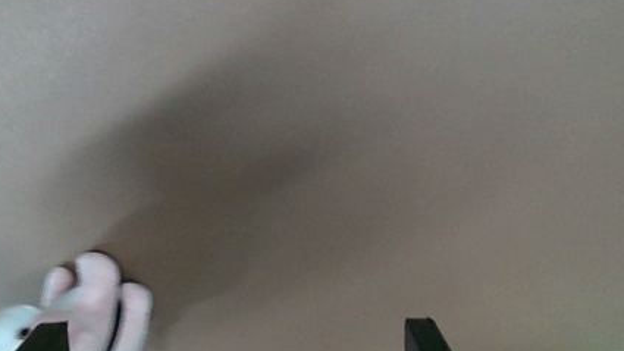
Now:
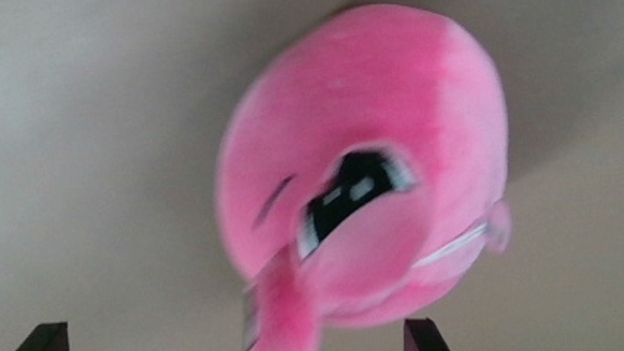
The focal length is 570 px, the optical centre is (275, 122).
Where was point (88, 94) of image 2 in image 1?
out of view
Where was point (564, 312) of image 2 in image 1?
out of view
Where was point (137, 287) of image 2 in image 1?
[338, 90]
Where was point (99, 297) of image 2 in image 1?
[293, 105]
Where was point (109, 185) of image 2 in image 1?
out of view
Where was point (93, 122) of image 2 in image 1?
out of view
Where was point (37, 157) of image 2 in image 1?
out of view
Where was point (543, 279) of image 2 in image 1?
out of view
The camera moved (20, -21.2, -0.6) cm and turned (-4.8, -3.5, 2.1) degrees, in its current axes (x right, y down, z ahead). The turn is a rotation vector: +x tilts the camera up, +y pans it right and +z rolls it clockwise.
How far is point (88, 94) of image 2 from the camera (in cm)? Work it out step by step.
Match in image 1: out of view, so can't triangulate
Depth by eye ≈ 40.0 cm
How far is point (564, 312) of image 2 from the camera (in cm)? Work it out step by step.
Match in image 1: out of view, so can't triangulate
Depth by eye ≈ 42.9 cm
